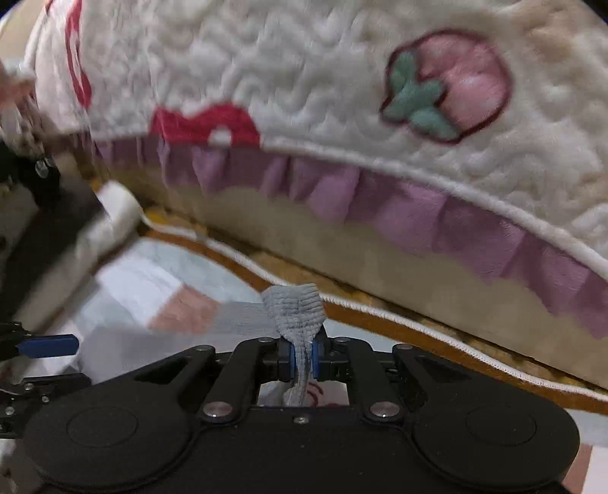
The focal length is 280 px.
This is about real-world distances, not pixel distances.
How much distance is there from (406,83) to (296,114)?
76mm

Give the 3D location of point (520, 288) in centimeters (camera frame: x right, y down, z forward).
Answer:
(15.5, 1.8, 15.2)

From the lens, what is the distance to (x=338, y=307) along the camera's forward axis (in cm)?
25.5

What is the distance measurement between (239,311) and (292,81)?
20.6 cm

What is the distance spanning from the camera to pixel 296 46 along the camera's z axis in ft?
0.426

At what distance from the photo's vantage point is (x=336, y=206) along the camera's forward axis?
20.2cm

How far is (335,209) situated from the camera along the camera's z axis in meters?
0.206

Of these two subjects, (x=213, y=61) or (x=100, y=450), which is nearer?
(x=100, y=450)

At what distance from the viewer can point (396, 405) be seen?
56 mm

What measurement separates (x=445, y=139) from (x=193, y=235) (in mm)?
309

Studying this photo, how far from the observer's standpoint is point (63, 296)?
278mm

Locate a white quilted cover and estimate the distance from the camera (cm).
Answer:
(304, 68), 13.9 cm

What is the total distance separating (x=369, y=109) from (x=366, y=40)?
0.134 ft

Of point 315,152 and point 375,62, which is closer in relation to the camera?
point 375,62

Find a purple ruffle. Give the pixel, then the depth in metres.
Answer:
[418, 213], 0.165 metres

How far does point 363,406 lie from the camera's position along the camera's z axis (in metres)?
0.056

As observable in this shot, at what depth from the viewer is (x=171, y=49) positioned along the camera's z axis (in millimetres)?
170

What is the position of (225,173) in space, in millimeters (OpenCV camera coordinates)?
(-67, -81, 239)

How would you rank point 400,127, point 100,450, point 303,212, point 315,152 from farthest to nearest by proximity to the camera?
point 303,212 > point 315,152 > point 400,127 > point 100,450
